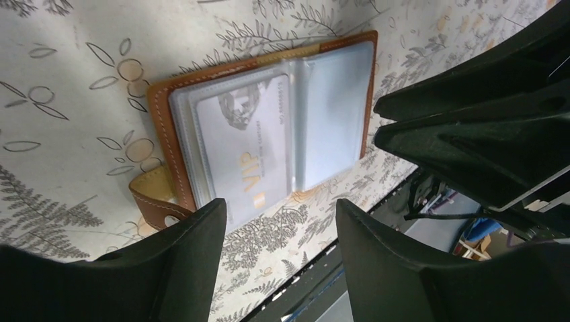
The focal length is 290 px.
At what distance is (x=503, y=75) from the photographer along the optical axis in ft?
0.508

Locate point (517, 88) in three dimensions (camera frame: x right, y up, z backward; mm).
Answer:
(128, 42, -158)

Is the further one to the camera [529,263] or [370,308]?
[370,308]

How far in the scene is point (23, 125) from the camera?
0.104 metres

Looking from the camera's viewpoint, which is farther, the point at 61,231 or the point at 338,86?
the point at 338,86

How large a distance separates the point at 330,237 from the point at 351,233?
0.187m

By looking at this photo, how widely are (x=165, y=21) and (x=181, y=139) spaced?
0.050m

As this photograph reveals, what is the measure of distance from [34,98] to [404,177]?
13.54 inches

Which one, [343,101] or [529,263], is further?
[343,101]

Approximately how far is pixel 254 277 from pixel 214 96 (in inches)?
6.63

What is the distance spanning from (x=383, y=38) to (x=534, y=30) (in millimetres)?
87

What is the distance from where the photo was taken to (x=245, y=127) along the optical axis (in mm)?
151

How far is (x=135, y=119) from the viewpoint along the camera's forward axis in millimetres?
127

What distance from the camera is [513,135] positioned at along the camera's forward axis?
0.467 ft

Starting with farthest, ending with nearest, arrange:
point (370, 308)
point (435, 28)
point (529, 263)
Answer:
1. point (435, 28)
2. point (370, 308)
3. point (529, 263)

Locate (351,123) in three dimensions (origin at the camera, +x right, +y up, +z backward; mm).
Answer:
(46, 29, -208)

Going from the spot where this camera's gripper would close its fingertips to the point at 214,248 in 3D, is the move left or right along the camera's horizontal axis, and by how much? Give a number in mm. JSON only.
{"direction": "left", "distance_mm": 29}

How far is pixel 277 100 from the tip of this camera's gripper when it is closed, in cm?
5.4

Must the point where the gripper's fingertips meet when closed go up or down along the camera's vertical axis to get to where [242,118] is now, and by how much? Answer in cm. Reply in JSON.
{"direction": "up", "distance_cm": 4.2}

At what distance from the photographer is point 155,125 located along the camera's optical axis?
0.128 meters

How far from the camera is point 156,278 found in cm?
6.8

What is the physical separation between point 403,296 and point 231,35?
5.04 inches

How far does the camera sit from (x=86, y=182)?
126 mm

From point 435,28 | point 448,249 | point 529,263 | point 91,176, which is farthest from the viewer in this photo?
point 448,249

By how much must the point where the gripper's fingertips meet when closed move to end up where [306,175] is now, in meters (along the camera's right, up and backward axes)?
(0.016, 0.011, -0.054)

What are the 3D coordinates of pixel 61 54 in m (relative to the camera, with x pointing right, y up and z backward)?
(-0.080, 0.039, -0.101)

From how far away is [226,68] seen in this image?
0.139 m
